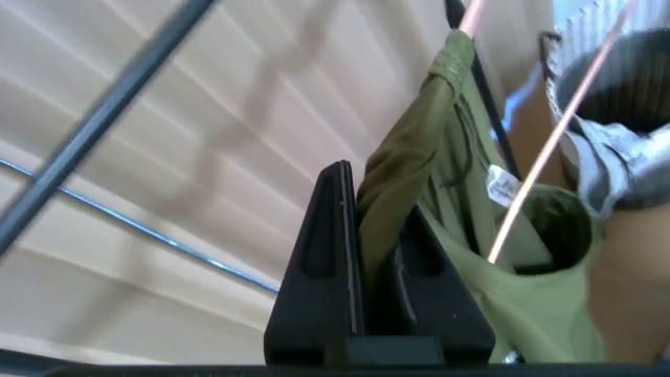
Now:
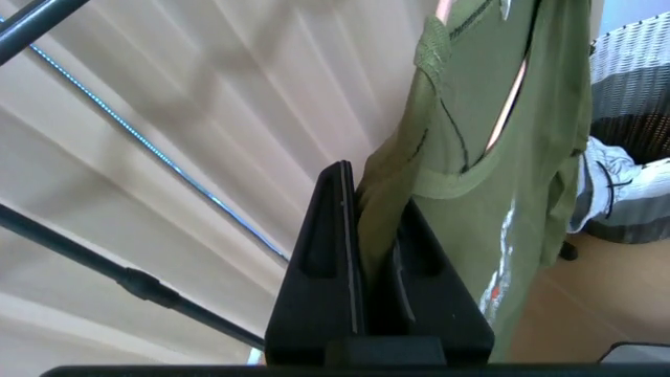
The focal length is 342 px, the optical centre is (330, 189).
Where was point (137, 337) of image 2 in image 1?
out of view
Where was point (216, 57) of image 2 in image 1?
[213, 138]
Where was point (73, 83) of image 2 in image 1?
[82, 202]
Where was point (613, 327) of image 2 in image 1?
[663, 296]
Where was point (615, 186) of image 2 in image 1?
[628, 163]
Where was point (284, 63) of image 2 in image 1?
[278, 125]
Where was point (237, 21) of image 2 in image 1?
[226, 99]
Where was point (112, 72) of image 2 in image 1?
[117, 180]
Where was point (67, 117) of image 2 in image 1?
[82, 237]
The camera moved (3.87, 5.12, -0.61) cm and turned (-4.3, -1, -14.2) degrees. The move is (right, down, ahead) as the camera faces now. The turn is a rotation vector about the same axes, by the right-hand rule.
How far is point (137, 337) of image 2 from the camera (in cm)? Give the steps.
Same point in image 1: out of view, so can't triangulate
Depth: about 83.7 cm
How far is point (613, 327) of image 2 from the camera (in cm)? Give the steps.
Same point in image 1: (663, 296)
Lens distortion: small
With the camera's turn undone = (663, 296) rotated by (4.3, 1, 14.2) degrees = (632, 348)
Disparity in y = 348 - 327 = 21 px
Pixels from centre = 348 - 189 = 159 px
Depth = (focal length * move down - pixels from centre * move ahead) / disparity = (342 * 5.12 - 159 * (-0.61)) / 21 = (1751.04 - (-96.99)) / 21 = 1848.03 / 21 = 88.0 cm
